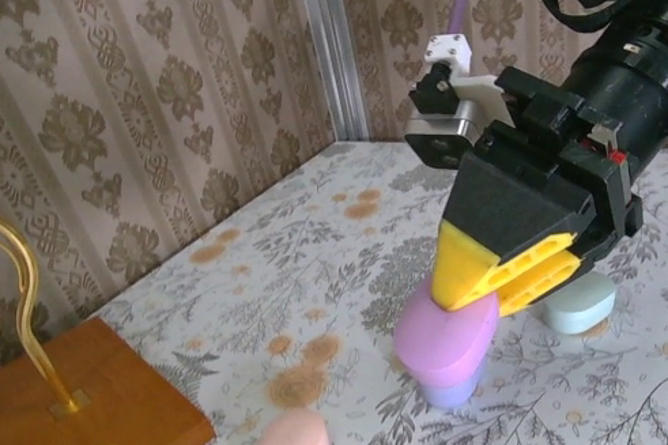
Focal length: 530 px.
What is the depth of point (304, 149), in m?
0.816
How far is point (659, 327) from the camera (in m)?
0.383
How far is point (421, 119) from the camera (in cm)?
29.2
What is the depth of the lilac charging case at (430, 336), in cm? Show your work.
True size: about 4.3 cm
Opposite edges: (396, 325), (485, 356)
Size in pixels = sqrt((485 - 396)^2 + (356 - 325)^2) = 94 px
Depth = focal length * true size / size in pixels = 530 * 4.3 / 94 = 24.2 cm
